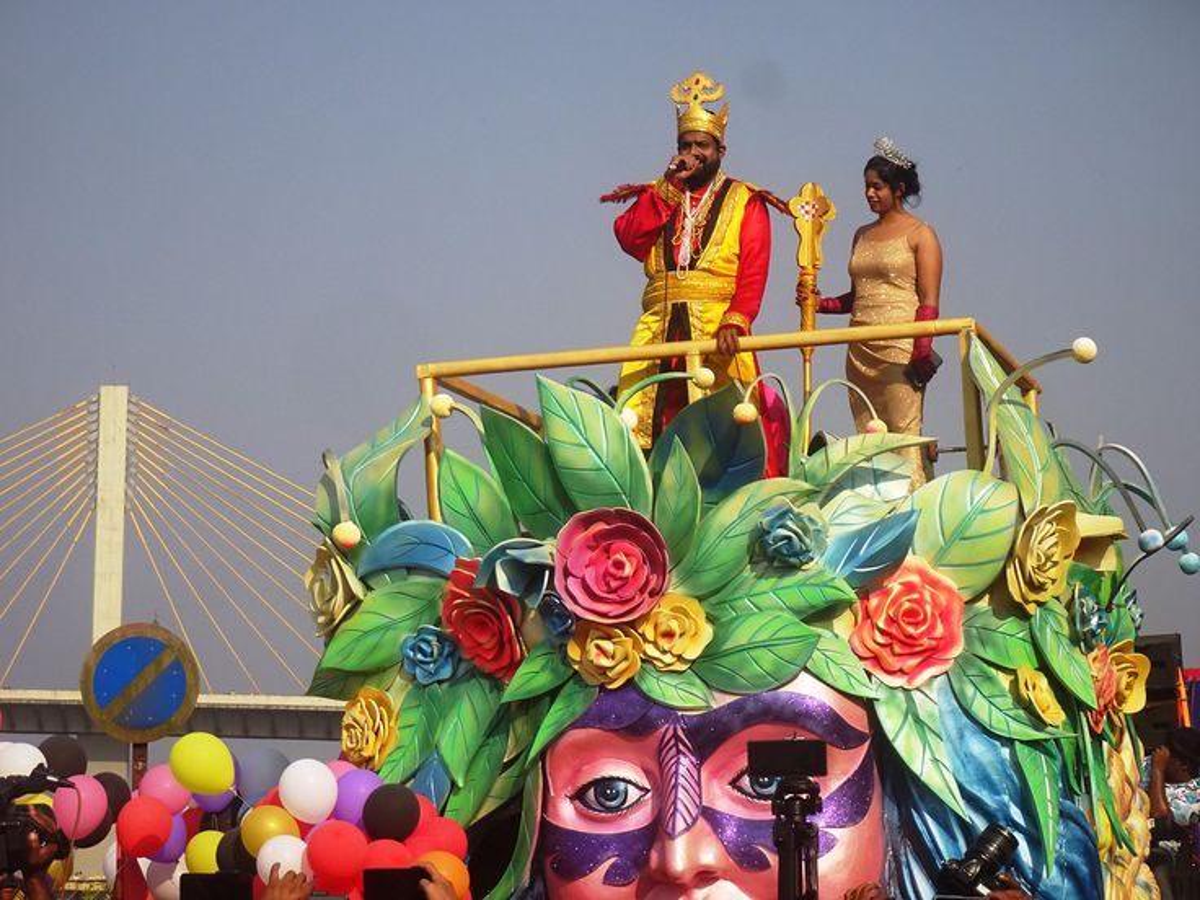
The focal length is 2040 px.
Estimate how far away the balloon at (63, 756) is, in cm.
1042.2
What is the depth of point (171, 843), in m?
10.094
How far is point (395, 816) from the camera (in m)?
8.586
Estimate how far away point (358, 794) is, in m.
9.141
